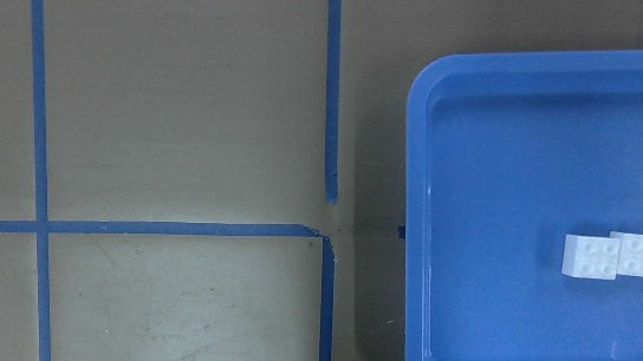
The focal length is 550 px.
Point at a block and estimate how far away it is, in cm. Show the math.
Location: (591, 256)
Opposite edges: (589, 278), (592, 237)
Apparent size = √((592 - 589)² + (278 - 237)²) = 41 px
Real size ≈ 3.2 cm
Depth = focal length · real size / apparent size = 550 · 3.2 / 41 = 42.9 cm
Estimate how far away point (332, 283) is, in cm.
45.3
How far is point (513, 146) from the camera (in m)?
0.431
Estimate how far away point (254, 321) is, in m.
0.459
